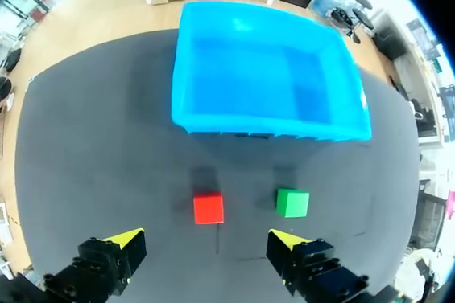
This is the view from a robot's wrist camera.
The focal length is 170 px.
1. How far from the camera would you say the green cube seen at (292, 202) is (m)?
0.168 meters.
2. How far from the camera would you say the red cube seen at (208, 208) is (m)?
0.172 meters.
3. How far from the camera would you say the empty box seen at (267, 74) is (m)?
0.192 meters.
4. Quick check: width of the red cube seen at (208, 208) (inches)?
1.2 inches.
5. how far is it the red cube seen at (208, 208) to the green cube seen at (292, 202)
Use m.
0.094 meters.
